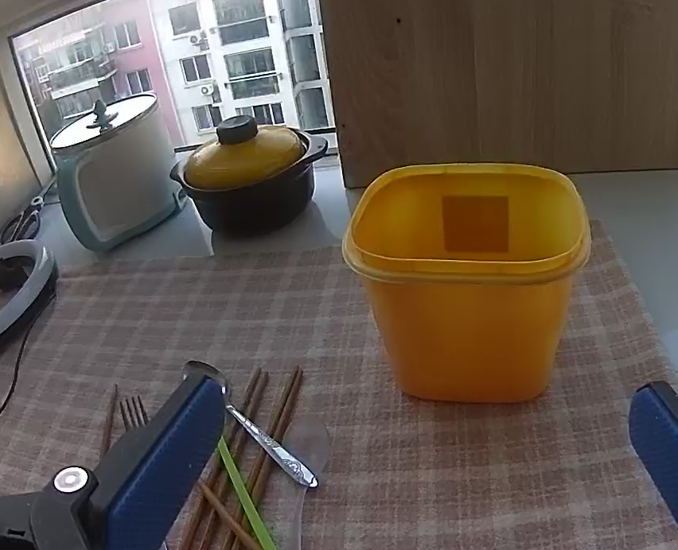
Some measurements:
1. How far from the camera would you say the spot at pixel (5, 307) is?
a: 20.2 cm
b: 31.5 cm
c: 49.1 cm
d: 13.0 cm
c
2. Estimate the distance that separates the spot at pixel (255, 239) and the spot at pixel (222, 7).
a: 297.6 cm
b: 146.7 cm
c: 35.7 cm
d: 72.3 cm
c
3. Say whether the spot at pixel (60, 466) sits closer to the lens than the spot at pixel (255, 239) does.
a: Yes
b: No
a
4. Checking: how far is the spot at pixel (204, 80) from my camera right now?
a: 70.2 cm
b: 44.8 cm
a
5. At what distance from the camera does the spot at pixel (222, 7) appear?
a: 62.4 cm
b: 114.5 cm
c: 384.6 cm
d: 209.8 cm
a
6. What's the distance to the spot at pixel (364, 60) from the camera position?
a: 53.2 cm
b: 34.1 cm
a
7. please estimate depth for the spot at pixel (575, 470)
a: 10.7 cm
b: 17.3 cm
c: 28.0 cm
c
